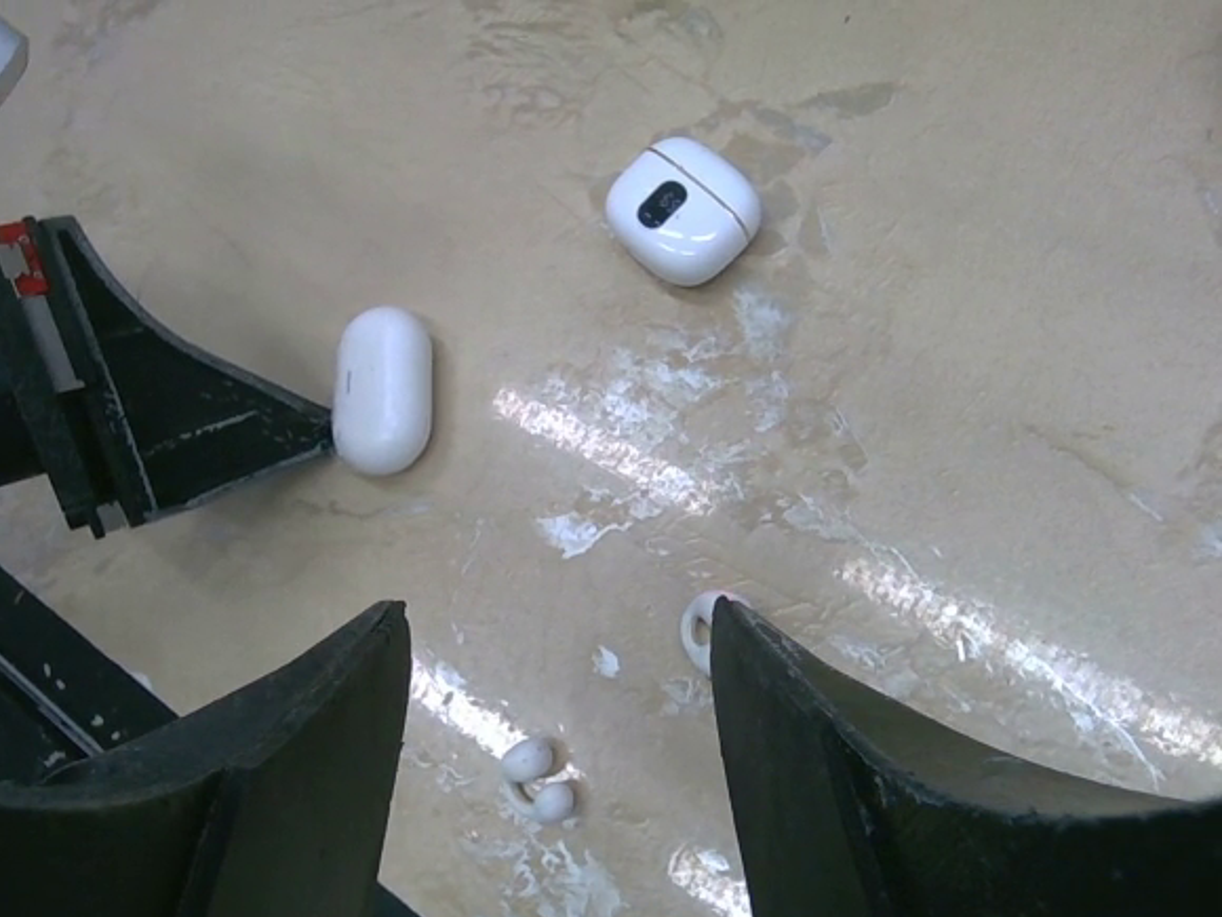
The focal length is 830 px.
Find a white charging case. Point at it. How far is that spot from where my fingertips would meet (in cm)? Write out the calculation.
Where the fingertips would meet: pixel (556, 618), depth ≈ 14.9 cm
White charging case: pixel (681, 209), depth ≈ 28.4 cm
Forward = object depth - fingertip depth = 28.4 - 14.9 = 13.5 cm
Right of the fingertips ≈ 4.2 cm
Down from the fingertips ≈ -12.4 cm
Straight-line distance = sqrt(forward^2 + right^2 + down^2) = sqrt(13.5^2 + 4.2^2 + (-12.4)^2) = 18.8 cm
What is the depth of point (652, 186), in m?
0.290
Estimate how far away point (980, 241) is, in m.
0.272
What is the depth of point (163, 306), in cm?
39.1
